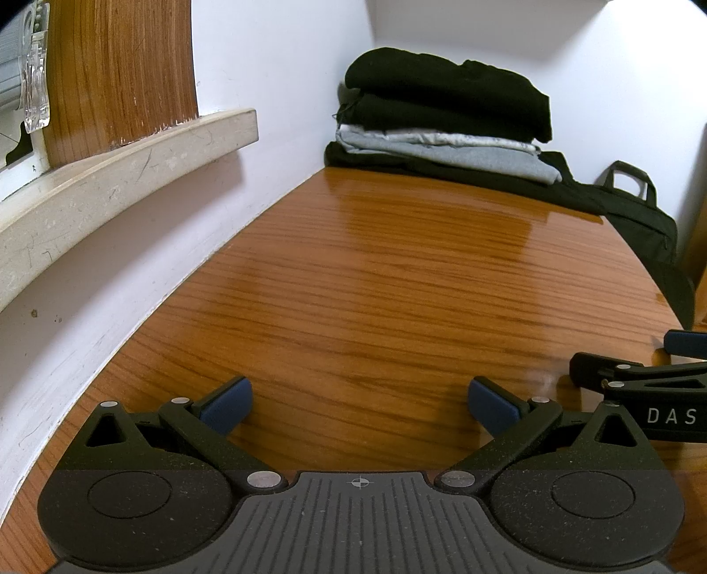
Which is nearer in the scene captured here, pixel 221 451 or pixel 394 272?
pixel 221 451

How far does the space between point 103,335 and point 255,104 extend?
0.818ft

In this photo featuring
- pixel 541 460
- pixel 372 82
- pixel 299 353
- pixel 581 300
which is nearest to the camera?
pixel 541 460

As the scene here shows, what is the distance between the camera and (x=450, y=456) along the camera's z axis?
0.442ft

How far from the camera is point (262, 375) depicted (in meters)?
0.17

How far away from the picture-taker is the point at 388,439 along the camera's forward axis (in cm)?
14.3

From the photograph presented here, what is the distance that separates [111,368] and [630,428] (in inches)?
9.89

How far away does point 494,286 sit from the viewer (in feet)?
0.77

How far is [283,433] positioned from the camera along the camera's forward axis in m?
0.14

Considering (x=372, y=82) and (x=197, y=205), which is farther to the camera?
(x=372, y=82)

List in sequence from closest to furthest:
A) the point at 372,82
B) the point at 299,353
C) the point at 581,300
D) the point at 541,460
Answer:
the point at 541,460, the point at 299,353, the point at 581,300, the point at 372,82

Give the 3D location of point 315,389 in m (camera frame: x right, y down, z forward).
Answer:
(-0.023, 0.043, 0.164)

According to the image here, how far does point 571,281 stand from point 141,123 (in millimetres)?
340

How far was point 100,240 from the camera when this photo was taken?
0.512ft

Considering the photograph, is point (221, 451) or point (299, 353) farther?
point (299, 353)

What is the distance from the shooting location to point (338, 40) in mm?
411

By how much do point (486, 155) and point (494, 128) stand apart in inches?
2.53

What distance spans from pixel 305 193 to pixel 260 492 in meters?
0.36

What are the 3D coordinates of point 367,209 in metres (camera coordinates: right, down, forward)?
(0.006, -0.099, 0.339)

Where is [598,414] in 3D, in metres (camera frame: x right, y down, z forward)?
(0.071, 0.033, 0.077)

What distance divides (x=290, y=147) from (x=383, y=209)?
14.0cm

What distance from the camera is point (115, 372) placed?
16.1 cm

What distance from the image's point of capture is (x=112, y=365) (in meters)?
0.17
